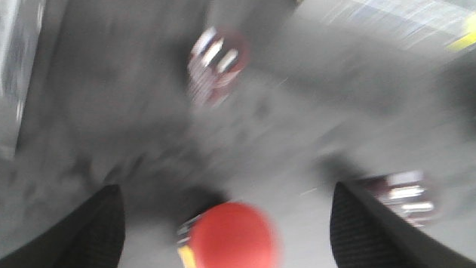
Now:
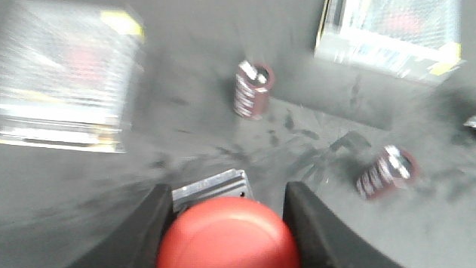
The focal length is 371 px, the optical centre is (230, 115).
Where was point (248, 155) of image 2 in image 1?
[204, 156]
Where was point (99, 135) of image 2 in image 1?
out of view
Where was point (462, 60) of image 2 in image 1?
out of view
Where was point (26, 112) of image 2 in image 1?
out of view
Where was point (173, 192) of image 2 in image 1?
moved
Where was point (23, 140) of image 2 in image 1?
out of view
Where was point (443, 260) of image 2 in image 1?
out of view
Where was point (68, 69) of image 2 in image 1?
out of view
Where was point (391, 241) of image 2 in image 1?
out of view
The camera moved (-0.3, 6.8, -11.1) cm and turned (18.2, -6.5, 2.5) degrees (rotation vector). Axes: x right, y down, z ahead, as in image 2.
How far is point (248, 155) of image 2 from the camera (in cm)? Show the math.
Same point in image 1: (204, 156)
Lens distortion: small
With the camera's turn undone = (204, 156) rotated by (-18.2, 6.5, -2.5) degrees = (251, 284)
Parallax in y = 284 − 155 = 129 px
Pixels from centre = 284 − 115 = 169 px
Depth = (focal length × move down − pixels from centre × move ahead) / parallax = (371 × 6.8 − 169 × (-11.1)) / 129 = (2522.8 − (-1875.9)) / 129 = 4398.7 / 129 = 34.1 cm
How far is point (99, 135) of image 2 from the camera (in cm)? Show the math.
Same point in image 1: out of view, so can't triangulate
Estimated depth ≈ 32.0 cm
